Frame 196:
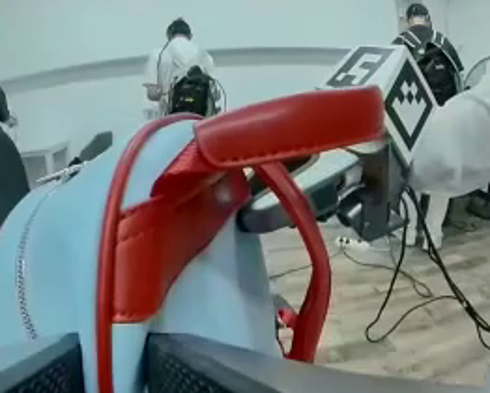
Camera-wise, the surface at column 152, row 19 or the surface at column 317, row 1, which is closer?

the surface at column 152, row 19

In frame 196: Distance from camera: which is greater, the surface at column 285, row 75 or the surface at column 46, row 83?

the surface at column 285, row 75

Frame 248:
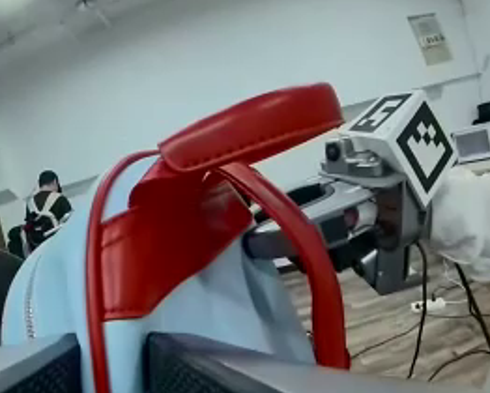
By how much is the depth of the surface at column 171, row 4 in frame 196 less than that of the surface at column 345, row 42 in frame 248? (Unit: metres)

0.61 metres

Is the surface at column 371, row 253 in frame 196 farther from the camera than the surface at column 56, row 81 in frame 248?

no

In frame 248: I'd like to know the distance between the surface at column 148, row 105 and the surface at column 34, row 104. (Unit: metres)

1.35 metres

